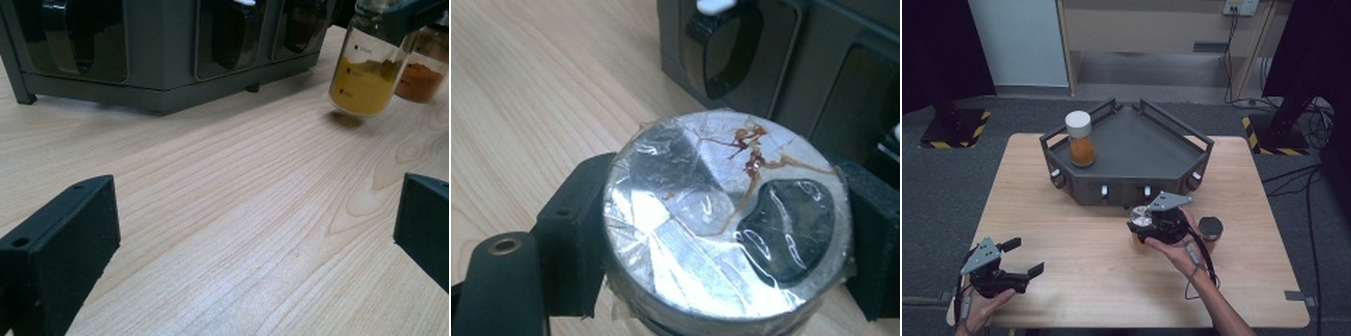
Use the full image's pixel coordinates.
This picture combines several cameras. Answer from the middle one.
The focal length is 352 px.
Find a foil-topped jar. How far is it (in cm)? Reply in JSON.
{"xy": [728, 209], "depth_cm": 7.4}
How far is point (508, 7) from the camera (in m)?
0.398
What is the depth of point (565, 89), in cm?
31.4
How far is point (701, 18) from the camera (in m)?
0.175
